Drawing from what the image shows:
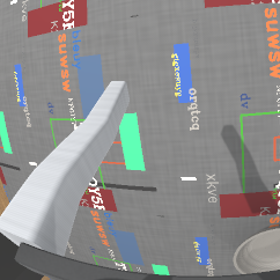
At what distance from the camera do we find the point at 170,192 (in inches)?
9.37

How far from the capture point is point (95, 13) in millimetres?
202

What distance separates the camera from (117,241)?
0.295 m

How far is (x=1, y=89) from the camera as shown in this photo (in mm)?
285

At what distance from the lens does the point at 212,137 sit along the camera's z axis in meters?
0.202

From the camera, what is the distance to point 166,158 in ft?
0.739

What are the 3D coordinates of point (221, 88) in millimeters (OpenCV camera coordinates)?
(67, -42, 185)

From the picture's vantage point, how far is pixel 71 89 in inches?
9.41

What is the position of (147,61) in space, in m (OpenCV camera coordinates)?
(0.006, -0.067, 0.199)

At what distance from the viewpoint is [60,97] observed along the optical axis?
24.8 centimetres

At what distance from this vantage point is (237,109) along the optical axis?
0.610 ft

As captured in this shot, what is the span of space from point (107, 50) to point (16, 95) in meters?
0.146

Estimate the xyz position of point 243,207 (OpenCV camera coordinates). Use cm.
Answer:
(9.7, 7.2, 21.8)
